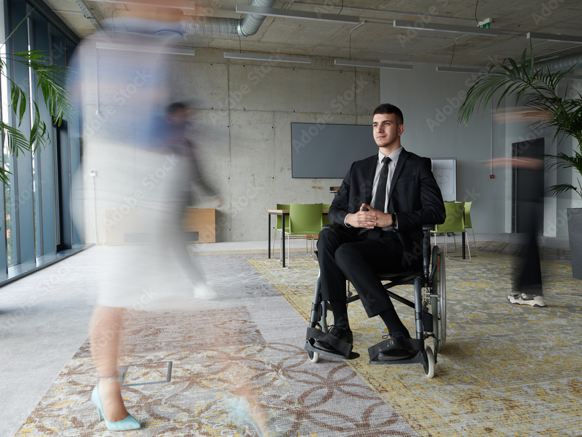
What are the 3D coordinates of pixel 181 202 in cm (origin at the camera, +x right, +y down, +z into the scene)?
(-35, -5, 137)

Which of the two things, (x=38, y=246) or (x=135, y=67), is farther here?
(x=38, y=246)

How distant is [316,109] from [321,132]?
547 millimetres

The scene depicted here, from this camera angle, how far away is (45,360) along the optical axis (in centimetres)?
226

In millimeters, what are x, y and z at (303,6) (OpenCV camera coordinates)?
(205, -3524, 7156)

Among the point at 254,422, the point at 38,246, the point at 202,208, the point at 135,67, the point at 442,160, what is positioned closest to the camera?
the point at 135,67

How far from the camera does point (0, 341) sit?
2582mm

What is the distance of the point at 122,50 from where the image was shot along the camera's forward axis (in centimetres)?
103

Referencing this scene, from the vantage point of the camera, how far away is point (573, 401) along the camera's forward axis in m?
1.74

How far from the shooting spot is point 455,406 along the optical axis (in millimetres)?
1712

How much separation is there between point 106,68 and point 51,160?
654 centimetres

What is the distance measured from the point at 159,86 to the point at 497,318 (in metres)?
2.76

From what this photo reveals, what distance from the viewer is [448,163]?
10.4 metres

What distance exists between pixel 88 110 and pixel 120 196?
0.86ft

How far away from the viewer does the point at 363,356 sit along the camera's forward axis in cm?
230

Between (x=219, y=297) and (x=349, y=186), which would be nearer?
(x=349, y=186)

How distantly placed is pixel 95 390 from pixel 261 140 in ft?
26.5

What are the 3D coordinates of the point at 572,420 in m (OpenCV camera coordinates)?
(1.03, 0.74, 1.59)

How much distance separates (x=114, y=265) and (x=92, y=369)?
1065mm

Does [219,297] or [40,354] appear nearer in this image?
[40,354]

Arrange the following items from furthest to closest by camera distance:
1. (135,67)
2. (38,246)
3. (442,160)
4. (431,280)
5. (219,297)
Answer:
(442,160), (38,246), (219,297), (431,280), (135,67)

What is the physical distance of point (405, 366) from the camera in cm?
216

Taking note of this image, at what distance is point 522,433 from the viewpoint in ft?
4.96
